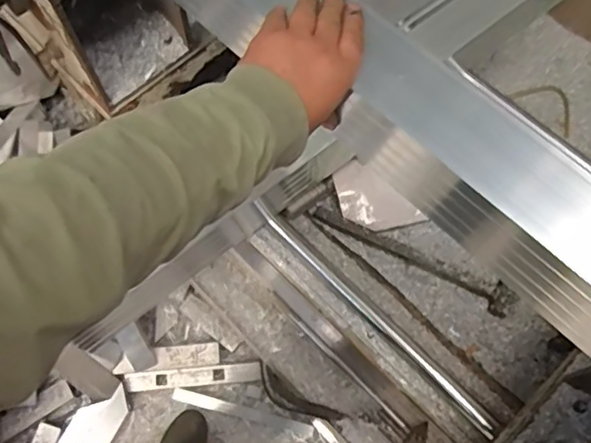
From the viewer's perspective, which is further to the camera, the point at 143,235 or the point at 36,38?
the point at 36,38

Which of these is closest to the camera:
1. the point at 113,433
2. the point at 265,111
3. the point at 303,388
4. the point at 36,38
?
the point at 265,111

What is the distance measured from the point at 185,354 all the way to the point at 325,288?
55.0 centimetres

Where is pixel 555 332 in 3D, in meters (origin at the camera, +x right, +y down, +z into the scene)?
(0.444, 0.189, 0.990)

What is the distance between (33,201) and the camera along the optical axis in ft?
0.91

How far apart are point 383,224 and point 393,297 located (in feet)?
0.51

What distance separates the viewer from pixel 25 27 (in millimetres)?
875

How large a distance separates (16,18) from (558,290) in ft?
3.18

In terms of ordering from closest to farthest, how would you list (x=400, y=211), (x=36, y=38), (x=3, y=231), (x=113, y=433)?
(x=3, y=231) → (x=36, y=38) → (x=400, y=211) → (x=113, y=433)

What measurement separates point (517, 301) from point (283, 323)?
47.4 centimetres

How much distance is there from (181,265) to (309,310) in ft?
0.80

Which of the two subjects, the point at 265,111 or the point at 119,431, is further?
the point at 119,431

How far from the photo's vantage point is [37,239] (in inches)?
10.77

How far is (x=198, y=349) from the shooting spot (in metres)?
1.37

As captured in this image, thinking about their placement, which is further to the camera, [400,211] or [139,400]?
[139,400]

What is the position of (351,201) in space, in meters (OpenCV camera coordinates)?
(0.102, -0.036, 1.056)

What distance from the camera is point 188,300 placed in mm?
1413

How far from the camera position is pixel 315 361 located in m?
1.20

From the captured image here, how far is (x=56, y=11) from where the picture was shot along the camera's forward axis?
74.5 centimetres

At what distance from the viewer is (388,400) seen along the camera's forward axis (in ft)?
3.04

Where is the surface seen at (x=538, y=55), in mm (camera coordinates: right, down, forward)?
(719, -492, 1716)

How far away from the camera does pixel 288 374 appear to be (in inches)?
46.36

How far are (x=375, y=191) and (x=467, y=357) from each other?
0.33m
